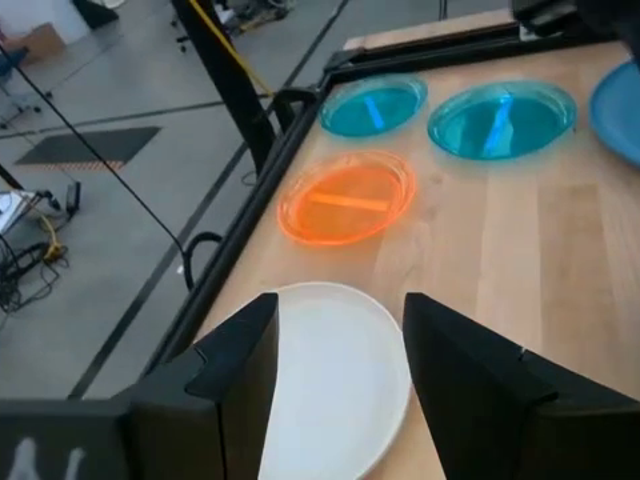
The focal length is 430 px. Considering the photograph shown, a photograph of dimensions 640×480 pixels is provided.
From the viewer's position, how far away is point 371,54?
0.73 meters

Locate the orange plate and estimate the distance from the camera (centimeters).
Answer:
(348, 200), 49.8 centimeters

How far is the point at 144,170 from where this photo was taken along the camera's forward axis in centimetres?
273.5

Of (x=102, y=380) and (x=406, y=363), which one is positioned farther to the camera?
(x=102, y=380)

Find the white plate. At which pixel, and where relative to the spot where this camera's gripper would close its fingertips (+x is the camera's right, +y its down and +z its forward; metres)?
(332,360), offset (0.004, 0.080, 0.247)

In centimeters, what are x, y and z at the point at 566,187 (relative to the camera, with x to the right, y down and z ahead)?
(23.3, -5.0, 41.6)

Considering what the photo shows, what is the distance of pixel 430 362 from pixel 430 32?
782 millimetres

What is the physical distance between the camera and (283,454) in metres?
0.31

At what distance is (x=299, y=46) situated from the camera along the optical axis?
137.44 inches

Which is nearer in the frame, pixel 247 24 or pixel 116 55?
pixel 247 24

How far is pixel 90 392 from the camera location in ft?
5.14

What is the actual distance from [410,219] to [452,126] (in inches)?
6.39

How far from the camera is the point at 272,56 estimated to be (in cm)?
350.6

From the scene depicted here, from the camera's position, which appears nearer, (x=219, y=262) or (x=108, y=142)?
(x=219, y=262)

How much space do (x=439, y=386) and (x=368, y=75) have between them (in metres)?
0.68

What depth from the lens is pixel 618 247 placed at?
1.162ft

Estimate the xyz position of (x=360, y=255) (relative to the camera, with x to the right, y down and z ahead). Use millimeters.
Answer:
(40, 15, 434)

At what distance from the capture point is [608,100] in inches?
18.30

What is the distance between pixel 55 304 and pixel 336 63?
6.340 ft
